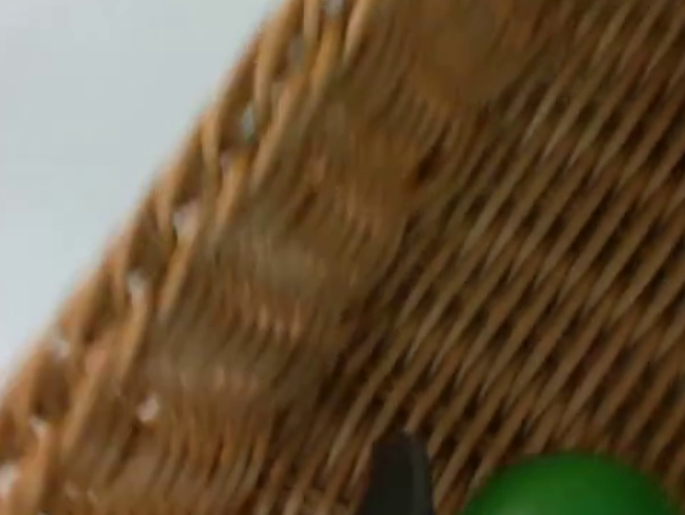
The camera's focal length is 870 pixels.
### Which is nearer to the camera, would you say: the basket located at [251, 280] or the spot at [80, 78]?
The basket located at [251, 280].

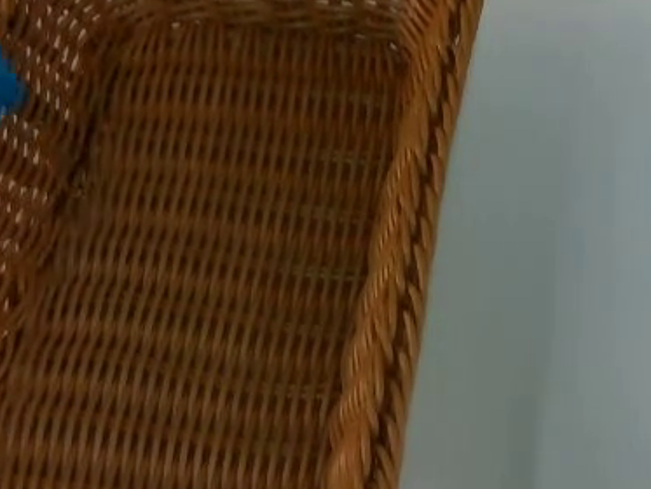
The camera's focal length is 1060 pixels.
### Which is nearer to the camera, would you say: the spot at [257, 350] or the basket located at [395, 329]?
The basket located at [395, 329].

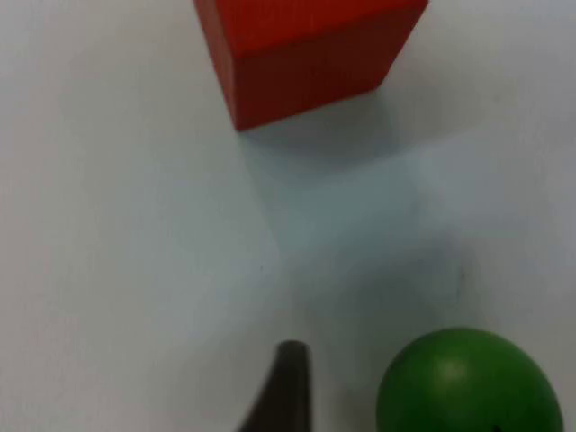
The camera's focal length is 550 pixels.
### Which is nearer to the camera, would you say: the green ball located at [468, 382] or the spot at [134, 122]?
The green ball located at [468, 382].

